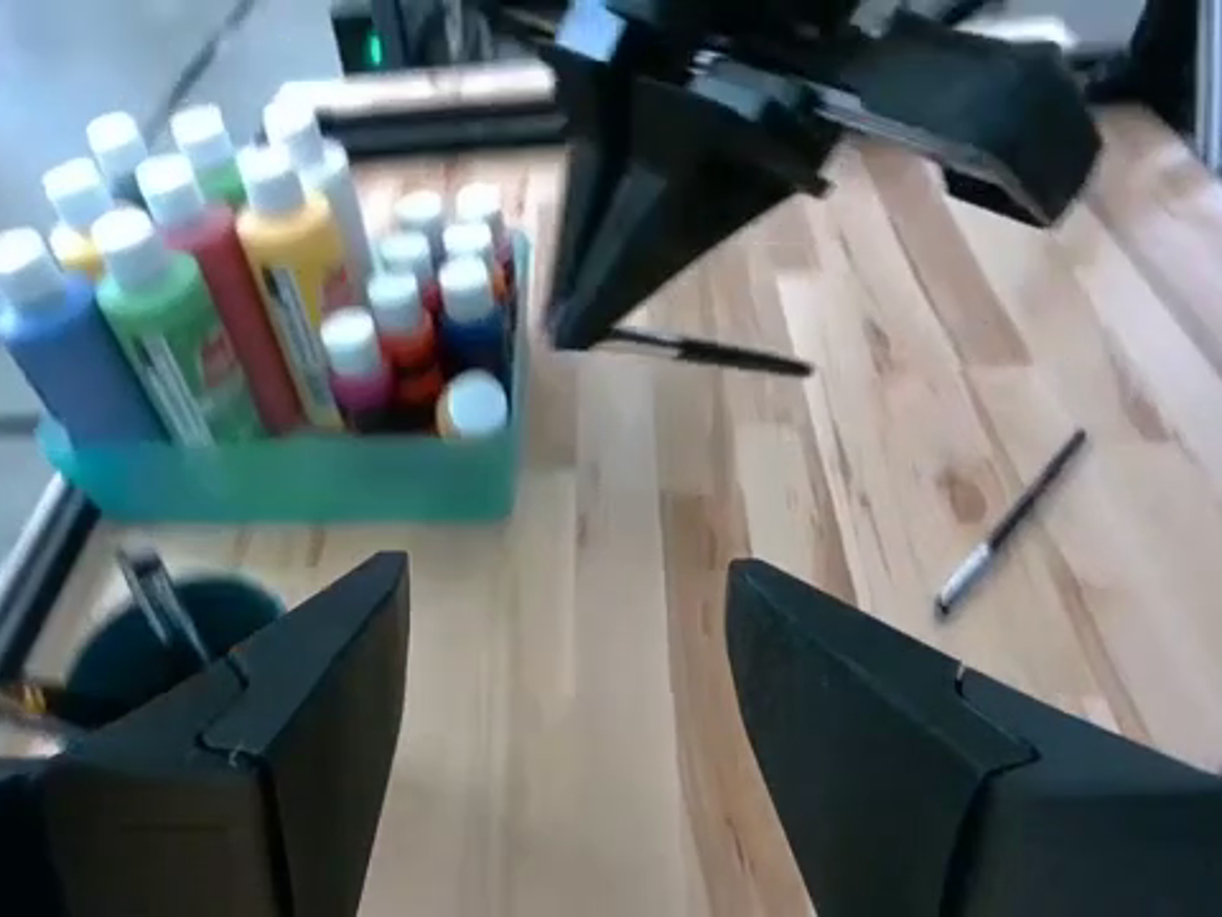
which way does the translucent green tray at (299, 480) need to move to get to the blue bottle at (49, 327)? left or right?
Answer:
left
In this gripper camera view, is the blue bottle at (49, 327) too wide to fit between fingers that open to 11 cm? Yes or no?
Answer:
no
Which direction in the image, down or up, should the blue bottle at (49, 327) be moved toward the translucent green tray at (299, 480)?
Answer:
down
